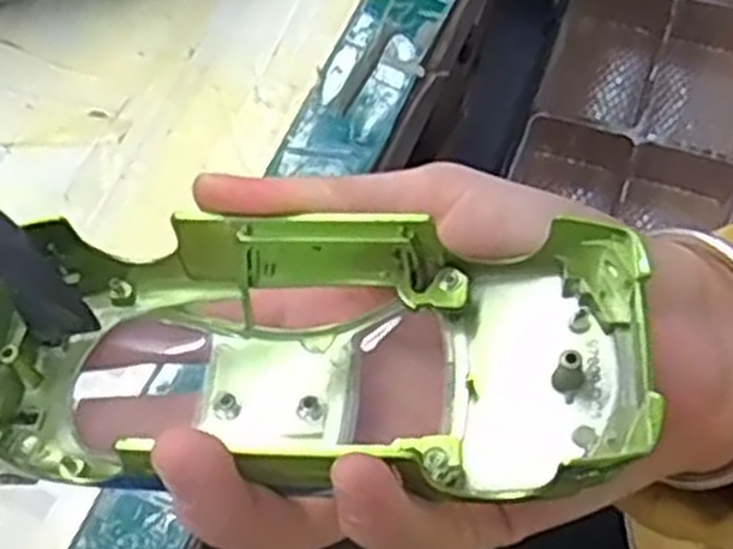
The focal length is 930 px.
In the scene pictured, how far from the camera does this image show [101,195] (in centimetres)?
35.6

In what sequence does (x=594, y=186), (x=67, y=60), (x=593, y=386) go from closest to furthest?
(x=593, y=386) → (x=67, y=60) → (x=594, y=186)

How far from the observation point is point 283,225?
0.187 m

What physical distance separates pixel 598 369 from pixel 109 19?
0.298 metres

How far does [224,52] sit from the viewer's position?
390 mm

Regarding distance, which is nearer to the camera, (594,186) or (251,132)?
(251,132)

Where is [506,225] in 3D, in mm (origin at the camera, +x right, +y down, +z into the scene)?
(29, -10, 190)

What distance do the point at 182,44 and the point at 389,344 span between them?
0.747 ft

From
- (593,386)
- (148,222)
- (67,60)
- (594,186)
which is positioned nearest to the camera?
(593,386)

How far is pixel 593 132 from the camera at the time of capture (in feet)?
2.315

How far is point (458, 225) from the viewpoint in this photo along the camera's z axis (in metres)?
0.191

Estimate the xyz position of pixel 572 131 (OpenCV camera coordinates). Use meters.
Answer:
(0.157, -0.109, 0.711)

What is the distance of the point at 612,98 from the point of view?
0.763 meters

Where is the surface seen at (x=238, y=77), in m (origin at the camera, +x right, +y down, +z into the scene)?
(-0.052, -0.080, 0.384)

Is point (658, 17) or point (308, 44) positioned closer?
point (308, 44)

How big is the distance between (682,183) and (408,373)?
1.877 feet

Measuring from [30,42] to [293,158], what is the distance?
12.3cm

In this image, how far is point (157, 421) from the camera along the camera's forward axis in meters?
0.202

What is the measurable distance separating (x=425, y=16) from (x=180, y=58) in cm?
10.5

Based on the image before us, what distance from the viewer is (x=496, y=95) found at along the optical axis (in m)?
1.286

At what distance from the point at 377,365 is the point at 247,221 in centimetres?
4.6

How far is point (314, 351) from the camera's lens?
0.675ft

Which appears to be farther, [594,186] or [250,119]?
[594,186]
